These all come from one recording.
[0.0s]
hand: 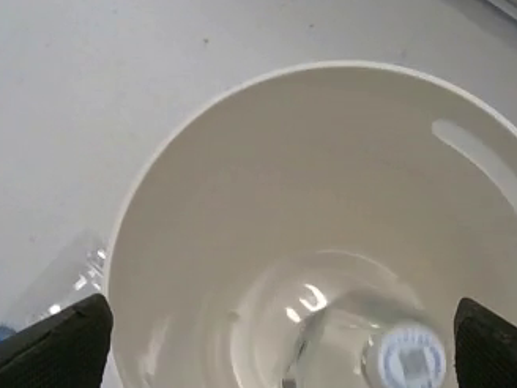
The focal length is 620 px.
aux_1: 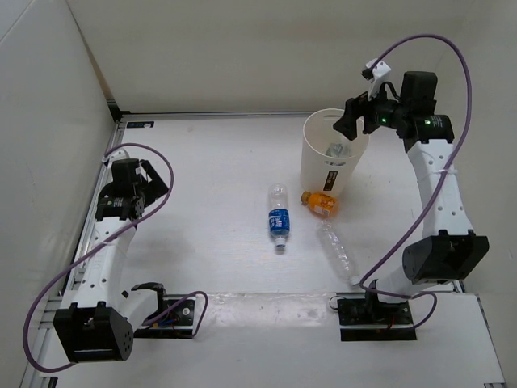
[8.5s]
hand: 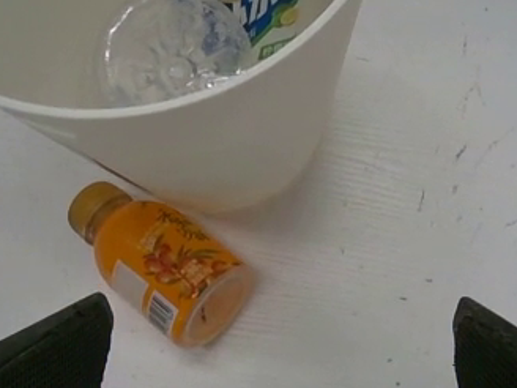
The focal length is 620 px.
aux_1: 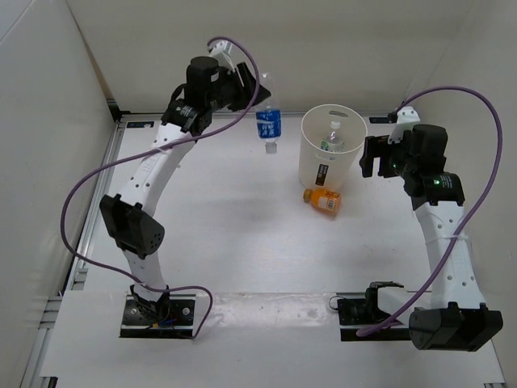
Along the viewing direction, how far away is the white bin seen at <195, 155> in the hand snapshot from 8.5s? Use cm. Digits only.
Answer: 25
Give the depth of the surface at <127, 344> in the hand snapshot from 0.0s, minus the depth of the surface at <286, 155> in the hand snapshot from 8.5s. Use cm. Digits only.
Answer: -9
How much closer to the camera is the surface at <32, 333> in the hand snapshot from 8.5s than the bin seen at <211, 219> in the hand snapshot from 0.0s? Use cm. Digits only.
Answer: 19
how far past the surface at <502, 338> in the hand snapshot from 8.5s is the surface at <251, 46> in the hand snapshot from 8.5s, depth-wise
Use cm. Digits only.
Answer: 21
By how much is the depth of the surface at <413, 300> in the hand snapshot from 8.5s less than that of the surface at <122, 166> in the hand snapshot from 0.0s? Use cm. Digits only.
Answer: 12
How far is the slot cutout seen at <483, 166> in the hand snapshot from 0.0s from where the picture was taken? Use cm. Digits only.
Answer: 30
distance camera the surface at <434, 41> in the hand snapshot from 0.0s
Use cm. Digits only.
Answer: 55
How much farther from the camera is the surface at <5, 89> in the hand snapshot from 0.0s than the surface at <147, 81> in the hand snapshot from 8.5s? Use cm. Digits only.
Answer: 25
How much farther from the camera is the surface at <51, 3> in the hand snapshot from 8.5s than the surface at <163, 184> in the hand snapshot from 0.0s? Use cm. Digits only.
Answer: 7
